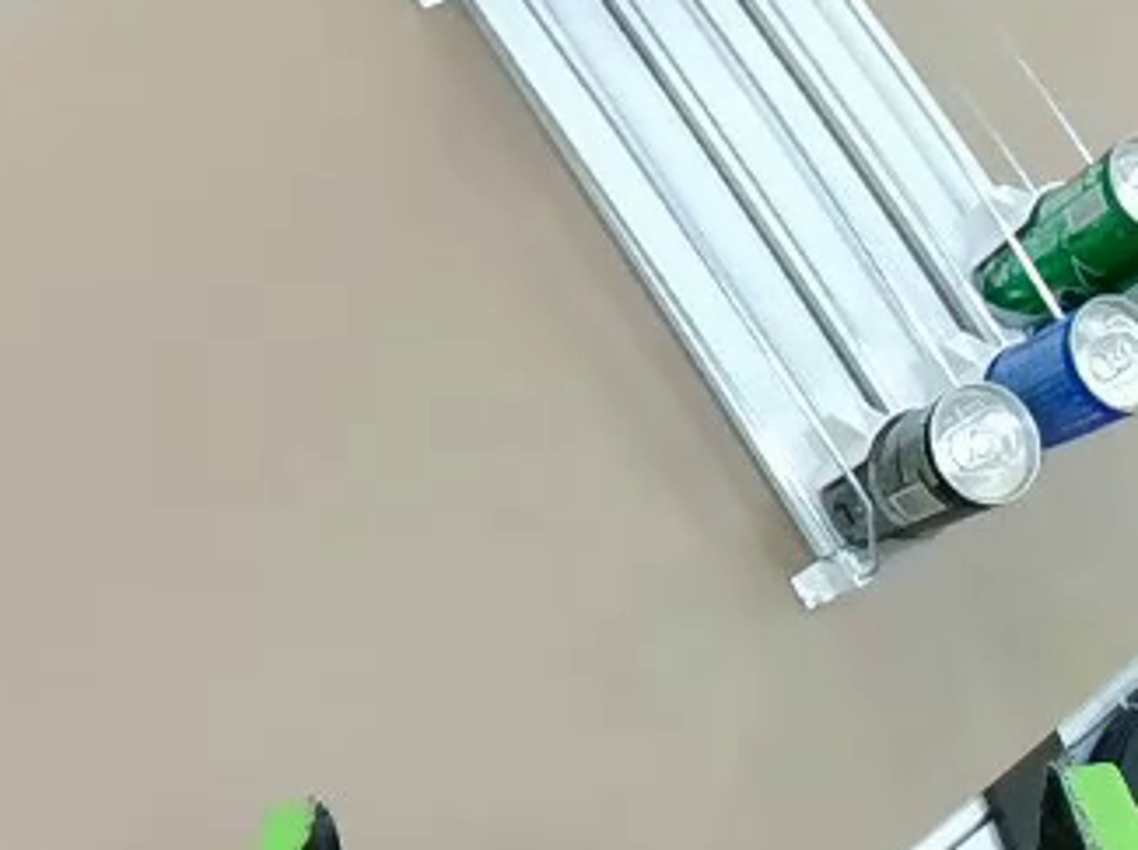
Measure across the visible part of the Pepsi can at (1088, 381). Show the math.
Physical span ~ 4.8 cm
Edge pixels: (1056, 323), (1111, 421)
Span in pixels = sqrt((1111 - 1056)**2 + (421 - 323)**2) = 112 px
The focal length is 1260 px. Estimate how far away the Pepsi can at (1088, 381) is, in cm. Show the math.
Depth = focal length * physical span / span in pixels = 1260 * 4.8 / 112 = 54.0 cm
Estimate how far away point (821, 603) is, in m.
0.61
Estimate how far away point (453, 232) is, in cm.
59.7
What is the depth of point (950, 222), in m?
0.66
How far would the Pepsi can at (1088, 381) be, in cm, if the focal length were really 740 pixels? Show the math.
Depth = focal length * physical span / span in pixels = 740 * 4.8 / 112 = 31.7 cm
